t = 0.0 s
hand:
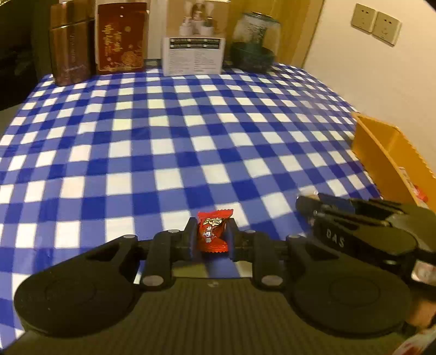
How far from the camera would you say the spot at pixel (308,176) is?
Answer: 25.4 cm
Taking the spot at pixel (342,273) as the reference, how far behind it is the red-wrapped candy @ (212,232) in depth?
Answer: 8.4 cm
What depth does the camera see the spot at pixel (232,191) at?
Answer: 22.1 cm
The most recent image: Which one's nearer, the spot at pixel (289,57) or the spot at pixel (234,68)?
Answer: the spot at pixel (234,68)
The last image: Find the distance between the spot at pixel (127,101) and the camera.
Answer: 31.3 cm
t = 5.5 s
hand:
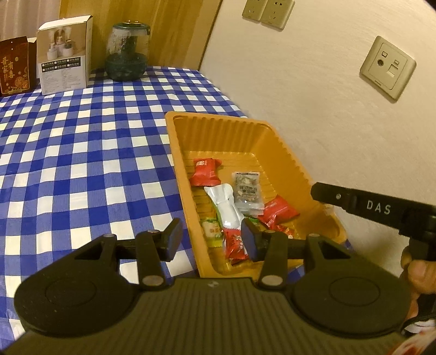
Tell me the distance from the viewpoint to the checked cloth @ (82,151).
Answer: 29.2 cm
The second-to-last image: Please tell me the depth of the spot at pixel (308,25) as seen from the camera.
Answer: 51.4 cm
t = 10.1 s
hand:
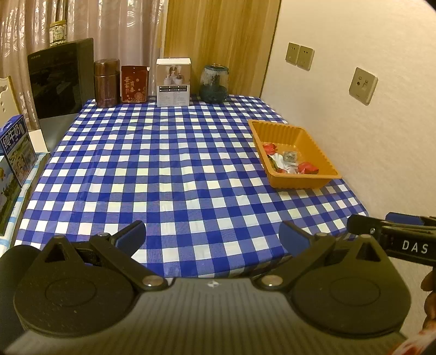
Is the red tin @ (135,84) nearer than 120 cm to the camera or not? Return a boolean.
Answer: true
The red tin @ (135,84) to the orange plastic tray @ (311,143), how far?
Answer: 68.7 cm
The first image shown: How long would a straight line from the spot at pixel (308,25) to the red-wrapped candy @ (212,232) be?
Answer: 74.7 cm
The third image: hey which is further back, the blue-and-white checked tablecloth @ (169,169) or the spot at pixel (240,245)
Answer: the blue-and-white checked tablecloth @ (169,169)
